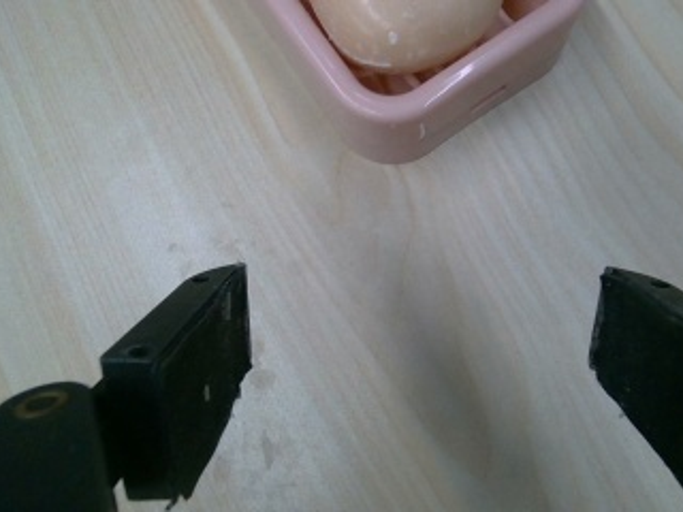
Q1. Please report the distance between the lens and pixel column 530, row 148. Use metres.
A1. 0.152

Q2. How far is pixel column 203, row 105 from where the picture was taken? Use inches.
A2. 6.6

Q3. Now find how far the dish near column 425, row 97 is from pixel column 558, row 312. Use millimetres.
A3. 80

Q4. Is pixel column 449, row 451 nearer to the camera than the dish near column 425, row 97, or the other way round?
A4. dish near column 425, row 97

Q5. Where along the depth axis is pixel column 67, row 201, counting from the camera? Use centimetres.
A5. 17.3

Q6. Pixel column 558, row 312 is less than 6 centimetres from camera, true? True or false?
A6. False

